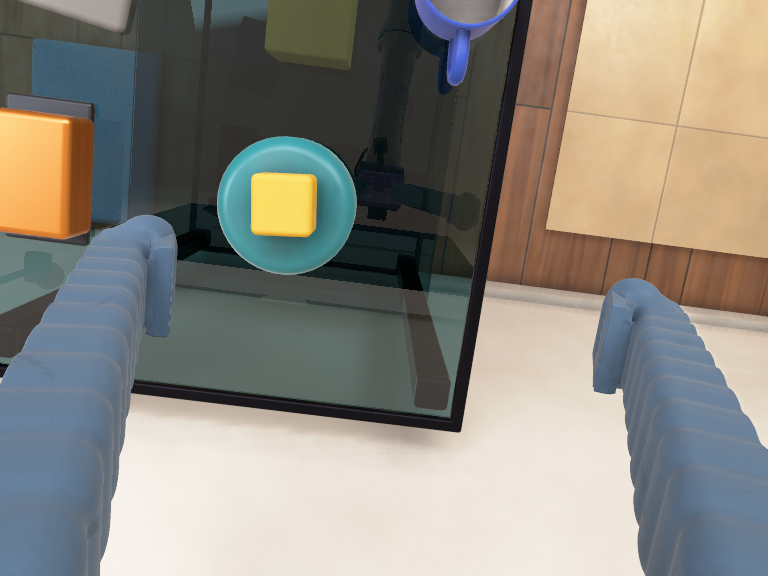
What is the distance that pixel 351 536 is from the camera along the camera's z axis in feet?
1.56

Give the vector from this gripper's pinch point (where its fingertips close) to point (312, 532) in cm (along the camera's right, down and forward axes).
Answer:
(-5.3, 17.2, 17.0)

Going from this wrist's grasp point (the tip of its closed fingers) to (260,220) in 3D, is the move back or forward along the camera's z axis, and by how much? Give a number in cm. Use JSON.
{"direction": "forward", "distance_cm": 17.3}

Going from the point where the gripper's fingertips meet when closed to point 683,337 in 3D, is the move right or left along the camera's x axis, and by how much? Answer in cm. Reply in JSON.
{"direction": "right", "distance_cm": 10.3}

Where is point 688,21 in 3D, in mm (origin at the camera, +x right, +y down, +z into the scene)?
(618, -541, 1334)

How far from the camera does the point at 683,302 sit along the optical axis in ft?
4.81

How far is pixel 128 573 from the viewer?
0.41 metres

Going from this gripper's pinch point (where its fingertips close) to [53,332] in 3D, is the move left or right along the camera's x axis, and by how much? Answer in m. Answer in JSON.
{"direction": "left", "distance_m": 0.079}

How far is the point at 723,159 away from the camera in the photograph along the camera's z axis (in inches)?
54.79

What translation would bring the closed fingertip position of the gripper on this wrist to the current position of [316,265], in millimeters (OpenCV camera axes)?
(-56, -22, 226)

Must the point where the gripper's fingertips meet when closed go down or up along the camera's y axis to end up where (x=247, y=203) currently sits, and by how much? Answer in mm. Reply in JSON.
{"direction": "up", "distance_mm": 70}

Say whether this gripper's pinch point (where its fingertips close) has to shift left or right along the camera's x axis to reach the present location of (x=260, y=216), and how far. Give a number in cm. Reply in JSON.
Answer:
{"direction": "left", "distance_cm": 9.1}

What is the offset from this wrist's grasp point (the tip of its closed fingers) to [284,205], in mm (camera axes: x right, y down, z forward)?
(-74, -64, 171)

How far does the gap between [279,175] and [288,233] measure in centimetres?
4.2

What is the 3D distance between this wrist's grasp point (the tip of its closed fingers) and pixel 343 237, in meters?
0.23

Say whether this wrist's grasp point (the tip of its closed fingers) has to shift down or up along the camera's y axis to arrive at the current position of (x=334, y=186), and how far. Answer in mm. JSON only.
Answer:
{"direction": "up", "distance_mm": 83}

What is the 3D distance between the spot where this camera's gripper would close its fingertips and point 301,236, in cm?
19.3

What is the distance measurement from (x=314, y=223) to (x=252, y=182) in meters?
0.06

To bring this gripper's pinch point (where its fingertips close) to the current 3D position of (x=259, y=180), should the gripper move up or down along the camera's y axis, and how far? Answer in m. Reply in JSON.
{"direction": "up", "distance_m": 0.081}

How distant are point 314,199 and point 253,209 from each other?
0.05 m
